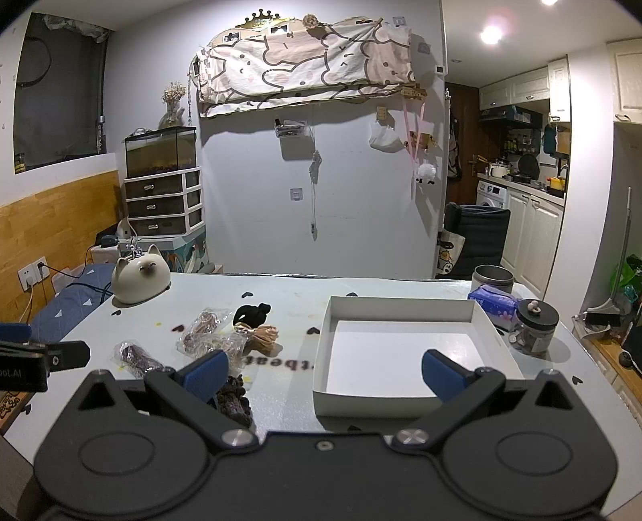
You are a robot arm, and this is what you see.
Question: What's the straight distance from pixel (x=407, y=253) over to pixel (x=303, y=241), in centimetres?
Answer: The distance is about 51 cm.

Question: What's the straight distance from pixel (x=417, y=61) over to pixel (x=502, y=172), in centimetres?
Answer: The distance is about 211 cm.

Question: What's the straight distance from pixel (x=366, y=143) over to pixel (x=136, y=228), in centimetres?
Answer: The distance is about 115 cm.

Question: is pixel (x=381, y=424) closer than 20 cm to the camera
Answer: no

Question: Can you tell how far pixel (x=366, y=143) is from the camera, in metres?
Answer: 1.23 m or so.

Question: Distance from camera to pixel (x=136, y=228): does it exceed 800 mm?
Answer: yes

